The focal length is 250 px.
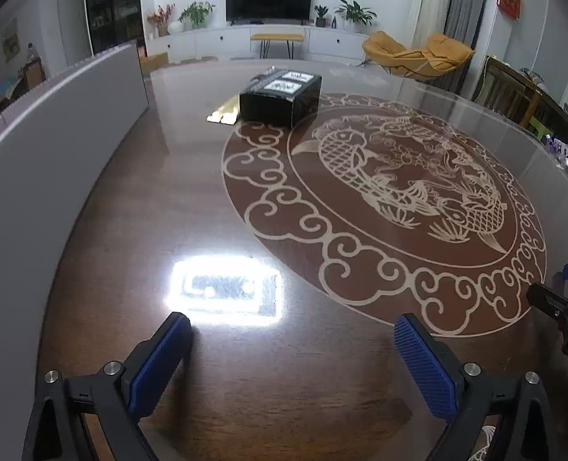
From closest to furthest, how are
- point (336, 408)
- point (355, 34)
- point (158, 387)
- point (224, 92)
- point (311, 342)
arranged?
1. point (158, 387)
2. point (336, 408)
3. point (311, 342)
4. point (224, 92)
5. point (355, 34)

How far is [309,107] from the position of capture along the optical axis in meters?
0.262

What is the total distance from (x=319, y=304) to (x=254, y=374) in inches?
1.95

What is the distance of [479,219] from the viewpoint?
0.176 metres

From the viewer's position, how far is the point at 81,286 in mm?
124

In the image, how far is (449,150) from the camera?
248 mm

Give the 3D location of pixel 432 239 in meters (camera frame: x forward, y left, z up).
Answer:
(0.159, -0.107, -0.005)

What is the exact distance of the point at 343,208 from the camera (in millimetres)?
172

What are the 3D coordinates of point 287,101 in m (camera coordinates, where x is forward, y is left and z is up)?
(0.214, -0.002, 0.122)

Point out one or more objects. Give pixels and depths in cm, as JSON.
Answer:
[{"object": "black rectangular box", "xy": [279, 98], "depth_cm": 21.5}]

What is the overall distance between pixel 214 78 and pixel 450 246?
41.2cm

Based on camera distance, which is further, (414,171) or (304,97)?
(304,97)

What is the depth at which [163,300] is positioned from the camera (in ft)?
0.408

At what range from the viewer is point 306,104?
251 mm

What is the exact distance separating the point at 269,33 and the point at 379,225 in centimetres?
281.1

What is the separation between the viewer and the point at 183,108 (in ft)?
0.902

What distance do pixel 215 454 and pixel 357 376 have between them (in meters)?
0.079

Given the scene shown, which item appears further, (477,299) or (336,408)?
(477,299)
